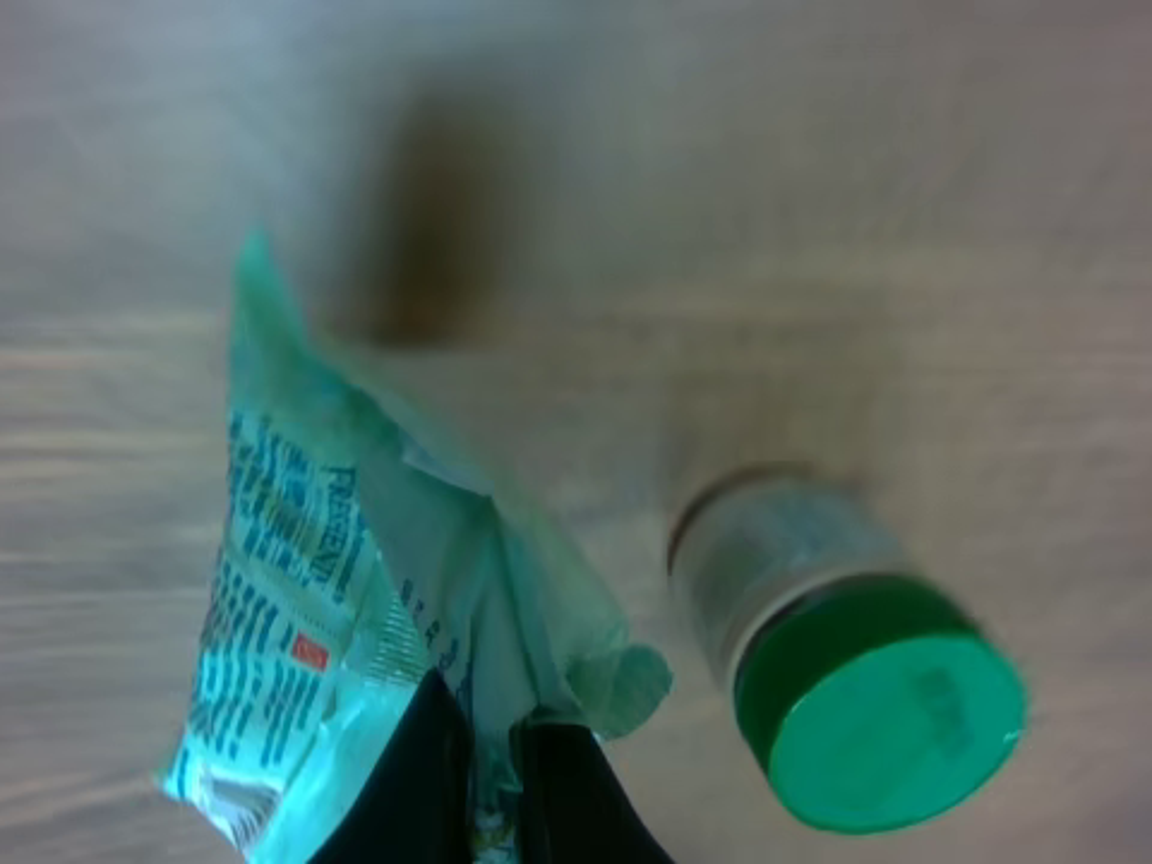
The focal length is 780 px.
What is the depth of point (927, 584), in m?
0.193
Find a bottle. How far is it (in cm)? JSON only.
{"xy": [867, 680], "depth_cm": 17.5}
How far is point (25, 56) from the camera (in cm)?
17.9
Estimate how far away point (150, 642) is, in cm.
25.1
